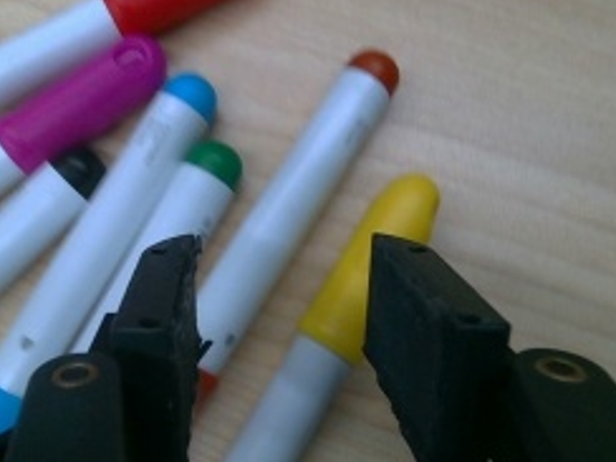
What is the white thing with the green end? A marker
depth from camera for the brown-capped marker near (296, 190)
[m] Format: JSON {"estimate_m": 0.134}
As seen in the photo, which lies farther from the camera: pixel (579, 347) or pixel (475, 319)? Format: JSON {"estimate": "pixel (579, 347)"}
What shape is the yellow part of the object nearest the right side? It is a long, tapered tube with a rounded tip.
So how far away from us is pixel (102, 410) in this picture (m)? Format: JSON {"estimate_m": 0.060}
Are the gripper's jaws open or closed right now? They're open
